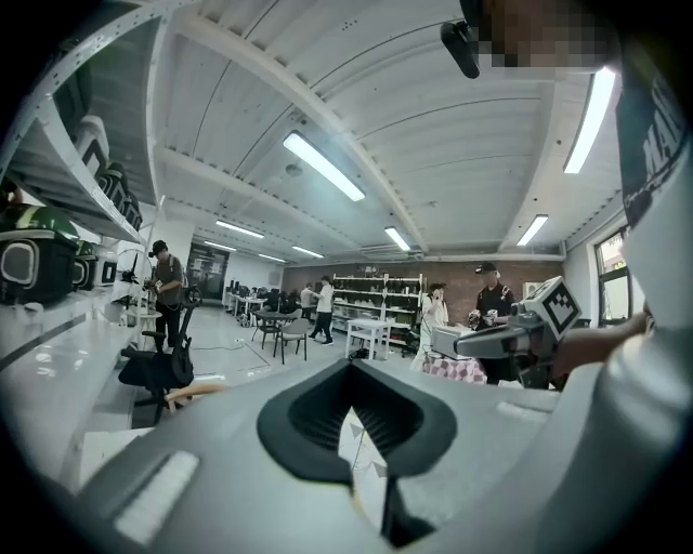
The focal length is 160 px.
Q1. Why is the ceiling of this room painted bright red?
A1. The ceiling isn't red; it's white or pale grey.

Q2. Which sits further from the lens, the brick back wall @ (454, 271) or the spot at (428, 216)?
A2. The brick back wall @ (454, 271) is the farther one.

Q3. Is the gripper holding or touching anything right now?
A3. No, nothing that can be seen

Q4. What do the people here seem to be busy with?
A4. Apparently working with hand-held gripper devices

Q5. Distance, the brick back wall @ (454, 271) to the spot at (246, 361)?
A5. Just about 4.99 meters.

Q6. Find out if the spot at (223, 176) is farther than 1.3 meters from the camera
A6. yes

